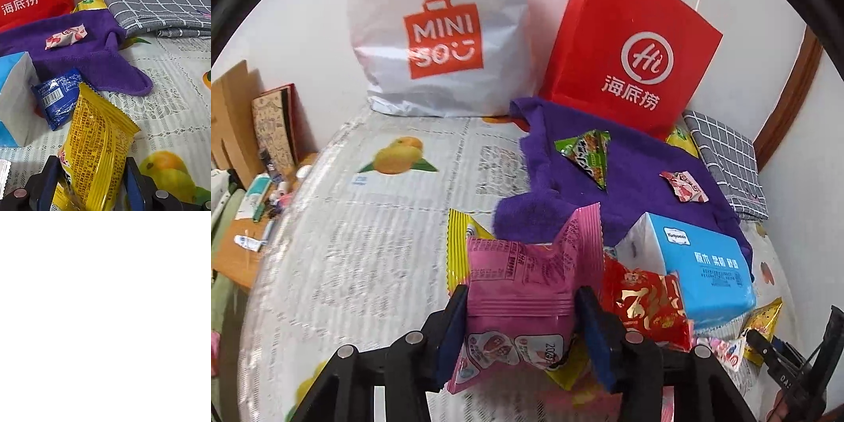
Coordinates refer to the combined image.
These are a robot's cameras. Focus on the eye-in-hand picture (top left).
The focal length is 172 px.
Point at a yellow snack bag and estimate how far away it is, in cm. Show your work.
Pixel: (96, 148)
Edge pixels: (58, 151), (124, 170)
Span in pixels = sqrt((124 - 58)^2 + (170 - 151)^2) = 69 px
Actual span ≈ 4.4 cm
Distance = focal length * actual span / span in pixels = 172 * 4.4 / 69 = 11.0 cm
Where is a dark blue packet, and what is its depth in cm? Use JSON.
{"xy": [59, 97], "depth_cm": 16.4}
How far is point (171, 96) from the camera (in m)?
0.167
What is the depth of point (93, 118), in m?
0.106
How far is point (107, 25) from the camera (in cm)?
26.0
